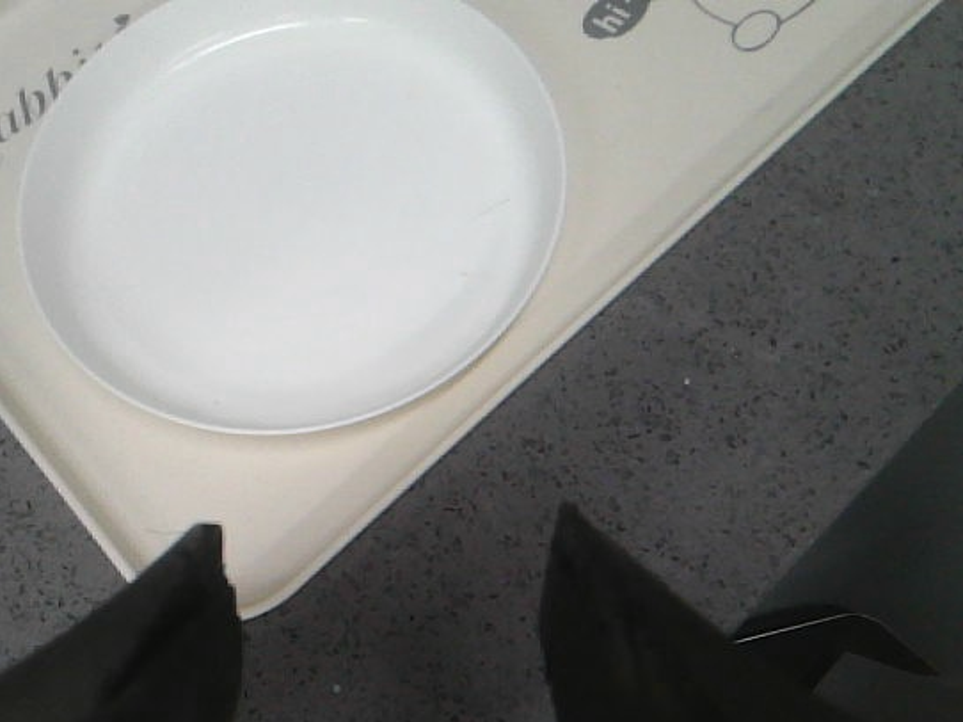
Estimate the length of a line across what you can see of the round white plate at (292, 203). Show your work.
Real size: about 18.3 cm
Edge pixels: (20, 216), (560, 216)
Apparent size = 560 - 20 = 540 px
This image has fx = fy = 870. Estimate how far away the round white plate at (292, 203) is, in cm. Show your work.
Distance = focal length * real size / apparent size = 870 * 18.3 / 540 = 29.5 cm
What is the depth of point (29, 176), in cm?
30.5
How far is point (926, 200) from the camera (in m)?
0.295
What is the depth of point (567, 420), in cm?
27.7
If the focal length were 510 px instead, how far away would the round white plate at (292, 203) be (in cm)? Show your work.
Distance = focal length * real size / apparent size = 510 * 18.3 / 540 = 17.3 cm
